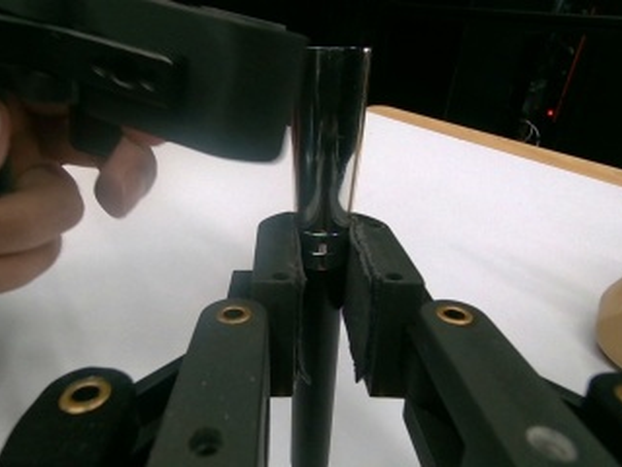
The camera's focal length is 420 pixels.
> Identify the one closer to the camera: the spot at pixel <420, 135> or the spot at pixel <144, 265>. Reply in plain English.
The spot at pixel <420, 135> and the spot at pixel <144, 265> differ in depth, and the closer of them is the spot at pixel <144, 265>.
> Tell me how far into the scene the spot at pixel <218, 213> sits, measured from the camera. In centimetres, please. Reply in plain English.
The photo places the spot at pixel <218, 213> at a depth of 32.5 cm.
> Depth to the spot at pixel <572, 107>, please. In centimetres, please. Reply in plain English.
In camera coordinates, the spot at pixel <572, 107> has a depth of 175.5 cm.
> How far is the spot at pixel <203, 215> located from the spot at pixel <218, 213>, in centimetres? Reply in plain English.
Going straight from the spot at pixel <203, 215> to the spot at pixel <218, 213> covers 1.2 cm.
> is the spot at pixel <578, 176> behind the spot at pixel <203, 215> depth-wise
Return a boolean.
True
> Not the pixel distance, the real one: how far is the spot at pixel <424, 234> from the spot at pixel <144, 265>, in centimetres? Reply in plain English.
The spot at pixel <424, 234> and the spot at pixel <144, 265> are 19.2 cm apart.
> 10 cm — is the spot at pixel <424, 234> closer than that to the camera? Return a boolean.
False
